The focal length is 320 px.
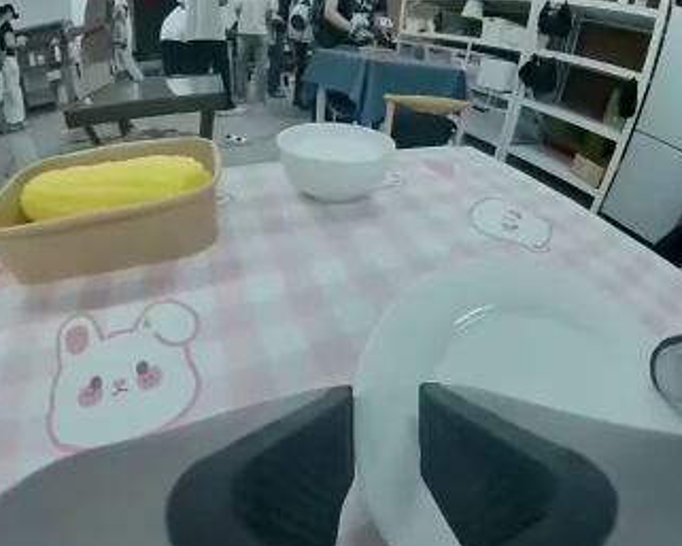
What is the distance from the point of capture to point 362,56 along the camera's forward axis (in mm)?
1403

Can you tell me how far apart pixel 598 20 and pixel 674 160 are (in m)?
1.60

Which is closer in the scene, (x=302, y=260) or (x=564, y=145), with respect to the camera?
(x=302, y=260)

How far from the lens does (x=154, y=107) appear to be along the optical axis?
45.32 inches

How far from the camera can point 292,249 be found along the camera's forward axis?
8.77 inches

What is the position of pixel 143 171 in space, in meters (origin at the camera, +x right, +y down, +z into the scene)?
(-0.131, -0.063, 0.192)

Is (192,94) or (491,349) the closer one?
(491,349)

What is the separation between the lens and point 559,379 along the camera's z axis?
128 millimetres

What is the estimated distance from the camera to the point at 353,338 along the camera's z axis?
0.17m

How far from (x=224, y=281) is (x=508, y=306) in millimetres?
161

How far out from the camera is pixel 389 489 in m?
0.11

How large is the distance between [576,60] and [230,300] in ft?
10.25

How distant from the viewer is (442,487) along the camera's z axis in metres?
0.10

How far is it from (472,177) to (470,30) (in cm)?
391.8

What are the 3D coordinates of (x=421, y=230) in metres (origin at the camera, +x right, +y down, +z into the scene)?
(0.064, -0.033, 0.247)

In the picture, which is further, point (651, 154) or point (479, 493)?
point (651, 154)

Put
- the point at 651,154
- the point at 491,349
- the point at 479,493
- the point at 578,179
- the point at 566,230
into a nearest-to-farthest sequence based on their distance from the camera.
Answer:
1. the point at 479,493
2. the point at 491,349
3. the point at 566,230
4. the point at 651,154
5. the point at 578,179

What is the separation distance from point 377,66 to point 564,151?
238.9cm

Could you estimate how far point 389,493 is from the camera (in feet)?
0.37

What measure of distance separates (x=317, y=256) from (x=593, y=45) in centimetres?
351.7

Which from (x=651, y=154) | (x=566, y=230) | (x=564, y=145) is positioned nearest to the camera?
(x=566, y=230)

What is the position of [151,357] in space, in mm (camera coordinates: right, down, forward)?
(-94, 43, 152)

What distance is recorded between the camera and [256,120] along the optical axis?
317.4 cm
